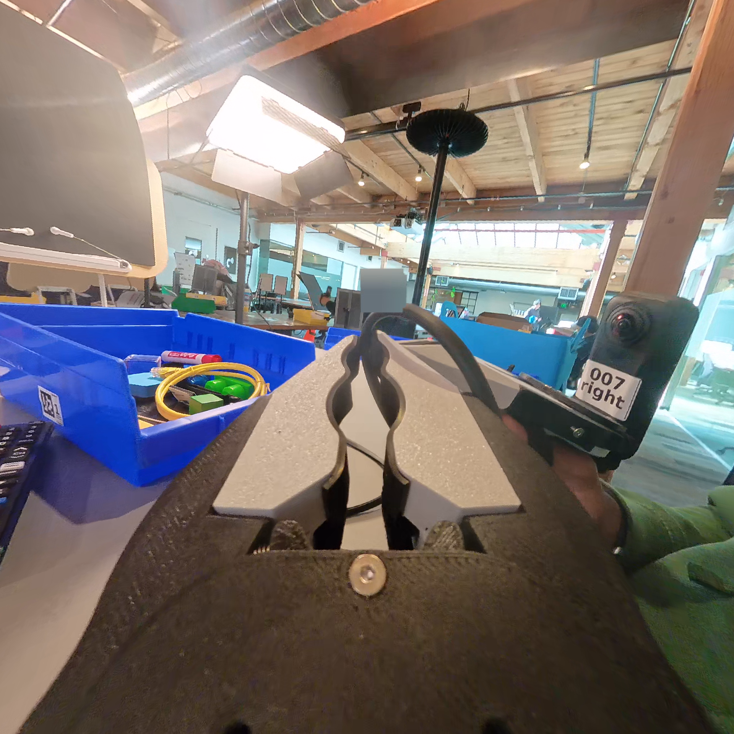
farthest of the pale grey tabletop at (59, 595) and the blue plastic bin at (159, 445): the blue plastic bin
the spot at (140, 59) to the blue plastic bin at (159, 445) dist: 5092 mm
sensor-to-spot at (462, 47) distance: 1882 mm
the spot at (103, 316) z distance from camera: 412 mm
the spot at (647, 609) vs the spot at (265, 98) nearer: the spot at (647, 609)
measured depth of the spot at (140, 59): 3305 mm
